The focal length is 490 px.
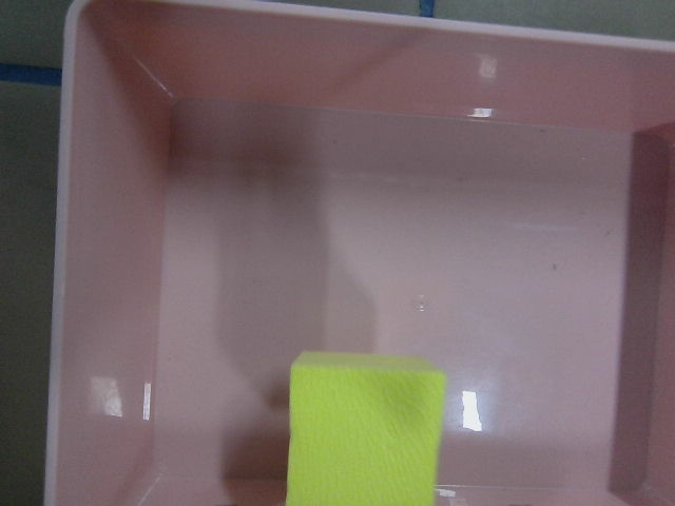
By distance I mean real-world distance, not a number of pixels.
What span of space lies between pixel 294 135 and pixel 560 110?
0.15 metres

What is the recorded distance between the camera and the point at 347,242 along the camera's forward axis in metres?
0.29

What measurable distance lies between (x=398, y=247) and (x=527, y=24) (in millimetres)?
156

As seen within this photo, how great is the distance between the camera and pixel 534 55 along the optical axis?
20.9 cm

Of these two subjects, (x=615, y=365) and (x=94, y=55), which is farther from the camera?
(x=615, y=365)

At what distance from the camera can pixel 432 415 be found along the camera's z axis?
0.23 metres

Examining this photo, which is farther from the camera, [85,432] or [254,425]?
[254,425]

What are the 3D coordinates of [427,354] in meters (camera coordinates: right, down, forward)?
(0.054, 0.059, 0.294)

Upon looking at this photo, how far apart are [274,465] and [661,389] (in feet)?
0.79

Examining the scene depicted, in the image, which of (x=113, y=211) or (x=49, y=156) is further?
(x=49, y=156)

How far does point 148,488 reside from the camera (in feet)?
0.91

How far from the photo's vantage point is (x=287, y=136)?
0.938ft

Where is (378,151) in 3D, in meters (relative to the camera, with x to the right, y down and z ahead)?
(0.024, -0.062, 0.289)

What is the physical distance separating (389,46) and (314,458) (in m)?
0.19

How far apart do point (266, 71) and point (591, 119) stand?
0.614ft

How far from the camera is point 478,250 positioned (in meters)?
0.29

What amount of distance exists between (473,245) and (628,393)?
13.5 cm

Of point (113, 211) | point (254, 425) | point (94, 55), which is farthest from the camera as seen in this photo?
point (254, 425)

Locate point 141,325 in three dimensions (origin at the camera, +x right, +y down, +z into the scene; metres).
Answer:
(-0.104, 0.037, 0.261)

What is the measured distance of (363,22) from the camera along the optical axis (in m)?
0.19

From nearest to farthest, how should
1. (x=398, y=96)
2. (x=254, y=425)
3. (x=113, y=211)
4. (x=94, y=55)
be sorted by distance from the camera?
(x=94, y=55) → (x=113, y=211) → (x=398, y=96) → (x=254, y=425)

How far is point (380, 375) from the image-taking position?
22.9 centimetres

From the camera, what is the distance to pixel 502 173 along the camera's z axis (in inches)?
11.59
